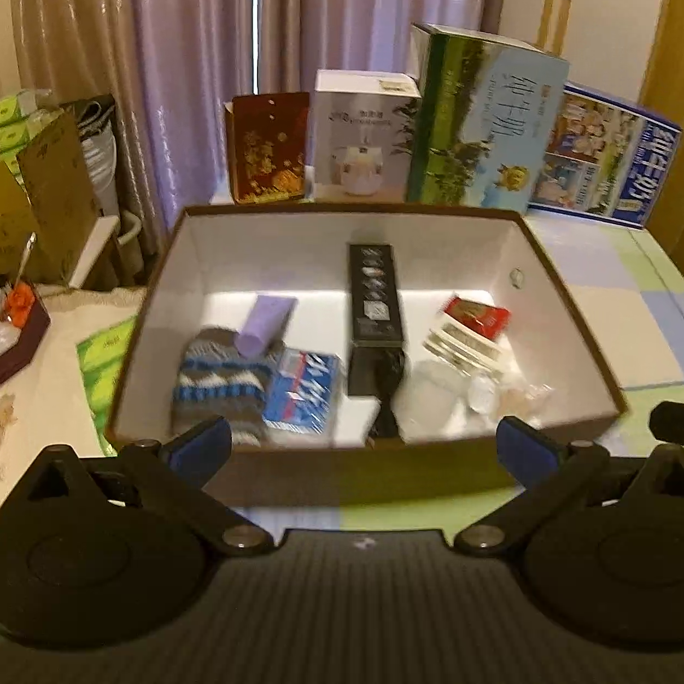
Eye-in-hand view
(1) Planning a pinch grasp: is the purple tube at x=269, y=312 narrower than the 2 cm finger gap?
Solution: no
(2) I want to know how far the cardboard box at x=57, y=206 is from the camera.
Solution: Close to 82.8 cm.
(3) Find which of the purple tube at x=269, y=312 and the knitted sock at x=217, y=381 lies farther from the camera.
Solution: The purple tube is further.
